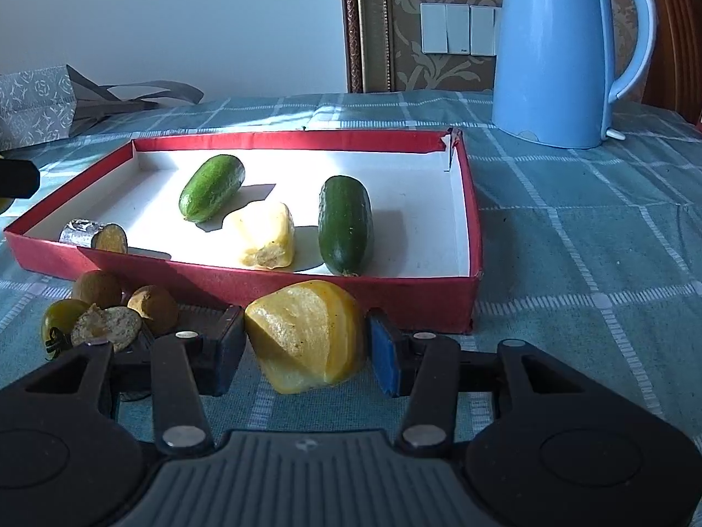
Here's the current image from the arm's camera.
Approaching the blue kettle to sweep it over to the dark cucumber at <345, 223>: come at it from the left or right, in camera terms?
right
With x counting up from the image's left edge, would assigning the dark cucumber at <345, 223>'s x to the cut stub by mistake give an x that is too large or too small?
too large
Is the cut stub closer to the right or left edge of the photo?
left
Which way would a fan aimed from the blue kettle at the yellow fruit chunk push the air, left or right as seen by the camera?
left
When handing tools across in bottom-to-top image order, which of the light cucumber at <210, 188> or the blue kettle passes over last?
the blue kettle
